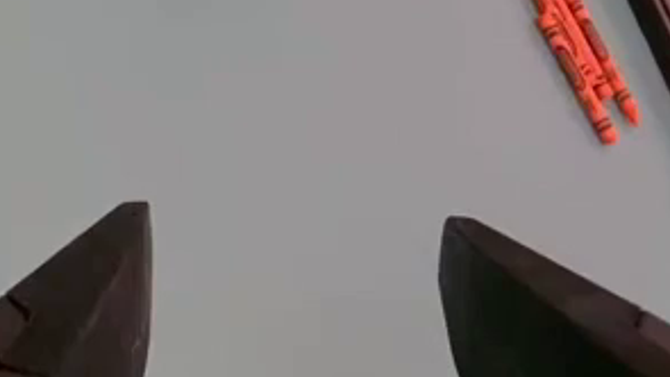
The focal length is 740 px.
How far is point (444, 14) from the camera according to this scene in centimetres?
39.4

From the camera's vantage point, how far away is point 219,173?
0.922 ft

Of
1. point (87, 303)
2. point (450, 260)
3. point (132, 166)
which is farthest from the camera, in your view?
point (132, 166)

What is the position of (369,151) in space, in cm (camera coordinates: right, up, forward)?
(1.4, 1.7, 33.1)

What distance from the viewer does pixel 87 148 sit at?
0.25 metres

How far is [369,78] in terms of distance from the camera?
346 millimetres

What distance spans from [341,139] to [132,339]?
24.1cm

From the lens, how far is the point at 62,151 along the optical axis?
0.24 metres

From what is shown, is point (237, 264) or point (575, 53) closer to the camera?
point (237, 264)

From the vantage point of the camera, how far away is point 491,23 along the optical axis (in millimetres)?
416

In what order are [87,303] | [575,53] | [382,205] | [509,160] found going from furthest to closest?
[575,53] → [509,160] → [382,205] → [87,303]

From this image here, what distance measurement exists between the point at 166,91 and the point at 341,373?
0.412 feet

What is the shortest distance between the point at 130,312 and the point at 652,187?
42.2 cm

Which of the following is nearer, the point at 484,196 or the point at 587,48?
the point at 484,196

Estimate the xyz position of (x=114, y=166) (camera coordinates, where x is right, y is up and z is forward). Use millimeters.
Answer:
(-78, 8, 255)

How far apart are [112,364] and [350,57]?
0.917ft

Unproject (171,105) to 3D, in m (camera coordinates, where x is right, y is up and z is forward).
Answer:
(-0.063, 0.032, 0.277)

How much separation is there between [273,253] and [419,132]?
106 mm

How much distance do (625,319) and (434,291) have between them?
9.89 inches

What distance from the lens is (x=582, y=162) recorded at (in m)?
0.42

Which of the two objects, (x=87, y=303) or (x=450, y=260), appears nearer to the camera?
(x=87, y=303)

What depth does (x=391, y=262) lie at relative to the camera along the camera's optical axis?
1.047 ft

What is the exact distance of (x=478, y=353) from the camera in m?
0.10
